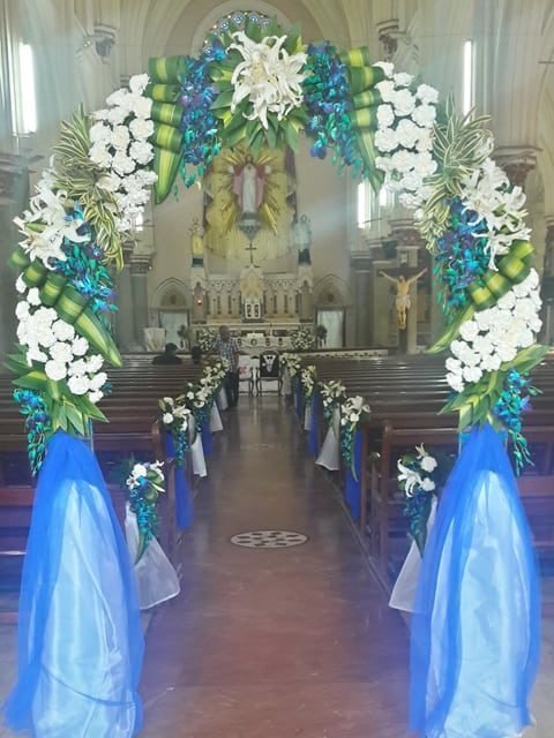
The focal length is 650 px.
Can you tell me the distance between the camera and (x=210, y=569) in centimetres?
545

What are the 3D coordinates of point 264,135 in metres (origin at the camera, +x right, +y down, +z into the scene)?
(-0.07, -1.26, 3.53)

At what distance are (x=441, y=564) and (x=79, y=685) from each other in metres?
1.83

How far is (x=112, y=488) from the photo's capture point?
14.4 ft

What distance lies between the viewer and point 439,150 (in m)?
3.43

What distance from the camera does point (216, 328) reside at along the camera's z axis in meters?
24.7

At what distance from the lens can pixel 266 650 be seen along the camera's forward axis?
409 centimetres

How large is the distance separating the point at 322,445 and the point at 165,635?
505cm

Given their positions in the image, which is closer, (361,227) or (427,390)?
(427,390)

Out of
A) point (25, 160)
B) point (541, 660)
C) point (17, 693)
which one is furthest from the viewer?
point (25, 160)

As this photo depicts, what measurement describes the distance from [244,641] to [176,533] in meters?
1.41

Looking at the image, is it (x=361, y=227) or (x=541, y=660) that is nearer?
(x=541, y=660)

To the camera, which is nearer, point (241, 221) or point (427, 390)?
point (427, 390)

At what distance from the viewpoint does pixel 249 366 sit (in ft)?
63.6

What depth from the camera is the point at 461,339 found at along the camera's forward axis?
340 cm

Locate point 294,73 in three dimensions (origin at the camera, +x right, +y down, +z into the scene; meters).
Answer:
(0.09, -1.50, 3.31)

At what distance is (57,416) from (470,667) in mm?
2354

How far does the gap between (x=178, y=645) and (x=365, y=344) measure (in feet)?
73.6

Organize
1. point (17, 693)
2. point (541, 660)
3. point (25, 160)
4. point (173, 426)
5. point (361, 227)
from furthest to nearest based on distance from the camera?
point (361, 227) > point (25, 160) > point (173, 426) > point (541, 660) > point (17, 693)

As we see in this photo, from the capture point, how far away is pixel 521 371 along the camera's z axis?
11.0ft

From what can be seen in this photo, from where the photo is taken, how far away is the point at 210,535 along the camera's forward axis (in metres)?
6.28

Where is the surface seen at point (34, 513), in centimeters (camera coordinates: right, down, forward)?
(-123, 73, 331)

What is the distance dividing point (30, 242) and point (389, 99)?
6.40 feet
